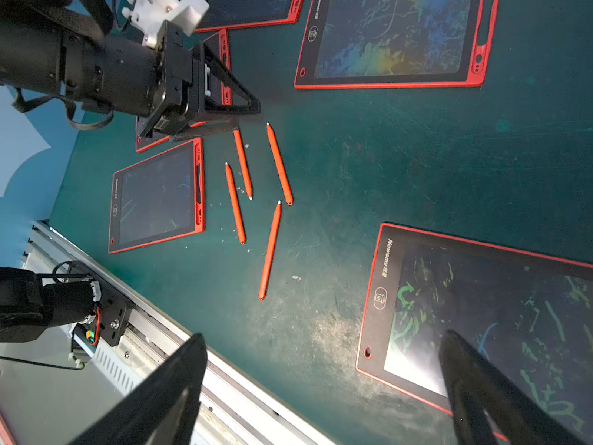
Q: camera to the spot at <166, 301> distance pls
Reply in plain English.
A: 40.6 cm from the camera.
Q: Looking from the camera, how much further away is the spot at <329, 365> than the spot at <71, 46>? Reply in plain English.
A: The spot at <329, 365> is farther by 6.9 cm.
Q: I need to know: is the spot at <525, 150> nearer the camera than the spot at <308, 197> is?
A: Yep
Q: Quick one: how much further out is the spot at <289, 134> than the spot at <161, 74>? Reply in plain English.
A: Depth difference is 10.0 cm.
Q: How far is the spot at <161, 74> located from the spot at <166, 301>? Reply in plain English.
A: ~30.2 cm
